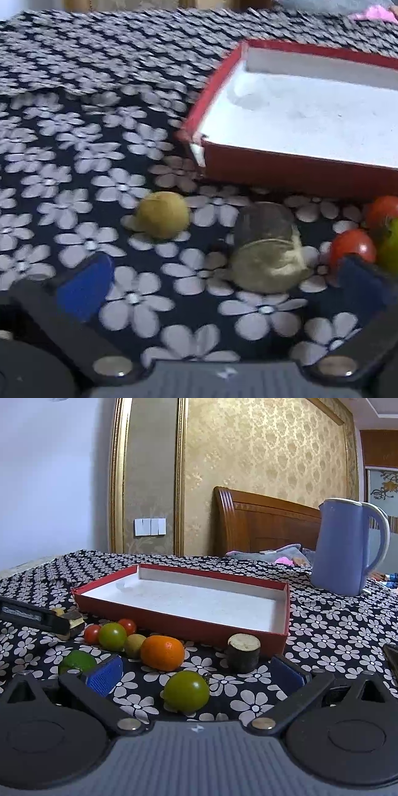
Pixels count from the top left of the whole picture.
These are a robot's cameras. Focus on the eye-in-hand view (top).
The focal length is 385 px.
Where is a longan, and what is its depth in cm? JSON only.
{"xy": [162, 216], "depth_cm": 19.9}
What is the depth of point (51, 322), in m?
0.072
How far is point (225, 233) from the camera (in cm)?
20.9
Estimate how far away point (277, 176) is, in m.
0.224
